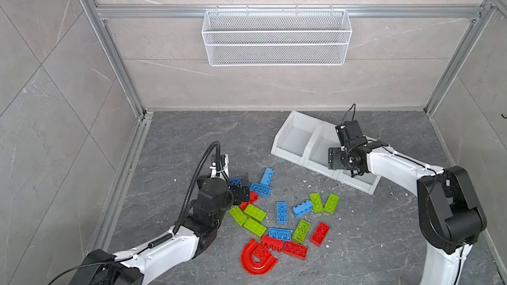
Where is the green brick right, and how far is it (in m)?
(299, 235), 0.882 m
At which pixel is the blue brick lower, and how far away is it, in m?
(284, 234), 0.886 m
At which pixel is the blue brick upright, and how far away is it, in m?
(267, 179), 0.992 m
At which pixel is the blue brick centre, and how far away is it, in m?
(283, 218), 0.921 m
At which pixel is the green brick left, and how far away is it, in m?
(236, 214), 0.941 m
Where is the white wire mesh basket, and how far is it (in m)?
(321, 41), 0.899 m
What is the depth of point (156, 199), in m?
0.979
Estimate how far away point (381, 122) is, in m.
1.201
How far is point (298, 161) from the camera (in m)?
1.034
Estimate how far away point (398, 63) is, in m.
1.104
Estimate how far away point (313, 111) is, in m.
1.237
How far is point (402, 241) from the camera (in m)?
0.896
